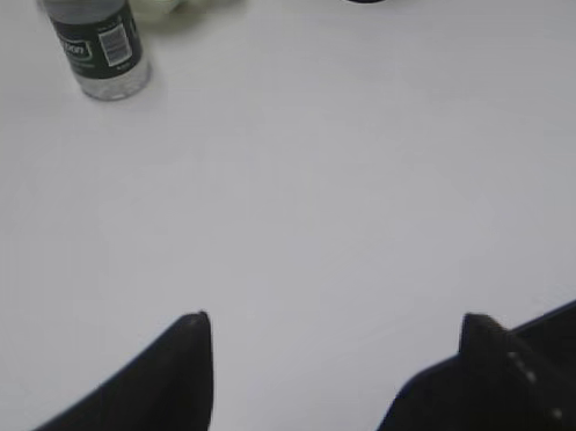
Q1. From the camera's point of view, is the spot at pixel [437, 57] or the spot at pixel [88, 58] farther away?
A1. The spot at pixel [437, 57]

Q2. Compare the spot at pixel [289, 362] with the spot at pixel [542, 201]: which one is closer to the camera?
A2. The spot at pixel [289, 362]

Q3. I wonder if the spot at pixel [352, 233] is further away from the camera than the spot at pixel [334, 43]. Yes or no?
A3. No

